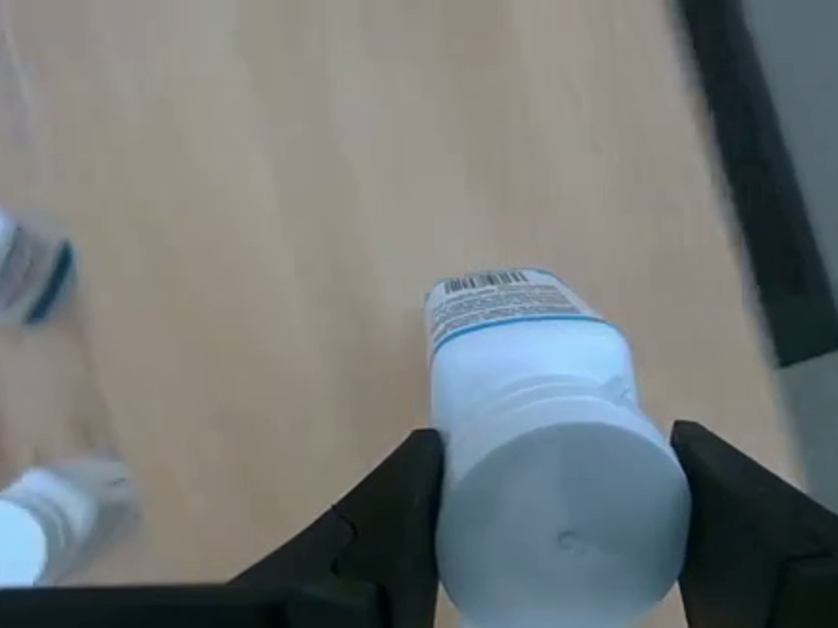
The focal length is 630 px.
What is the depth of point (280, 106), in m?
0.183
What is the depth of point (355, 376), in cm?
18.3
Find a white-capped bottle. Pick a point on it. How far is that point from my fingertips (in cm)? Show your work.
Where the fingertips would meet: pixel (534, 459), depth ≈ 10.9 cm
White-capped bottle: pixel (29, 532), depth ≈ 23.3 cm
Ahead = object depth − fingertip depth = 23.3 − 10.9 = 12.4 cm
Right of the fingertips ≈ -17.8 cm
Down from the fingertips ≈ 4.9 cm
Total distance = √(ahead² + right² + down²) = √(12.4² + (-17.8)² + 4.9²) = 22.2 cm
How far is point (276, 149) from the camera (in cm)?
18.3
